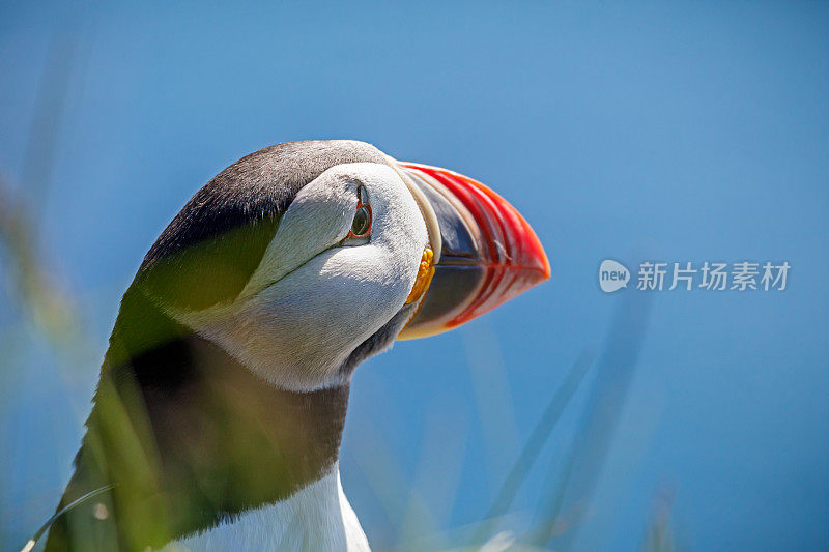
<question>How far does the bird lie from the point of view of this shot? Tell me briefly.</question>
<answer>Estimated at 20.8 centimeters.</answer>
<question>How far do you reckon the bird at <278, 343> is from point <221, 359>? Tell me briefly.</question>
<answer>About 1.2 centimeters apart.</answer>
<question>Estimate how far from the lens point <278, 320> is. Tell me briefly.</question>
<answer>Roughly 20.6 centimeters.</answer>
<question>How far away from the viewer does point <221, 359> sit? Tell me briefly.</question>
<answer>The depth is 20.8 centimeters.</answer>
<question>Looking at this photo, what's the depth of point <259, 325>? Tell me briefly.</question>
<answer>20.5 centimeters.</answer>
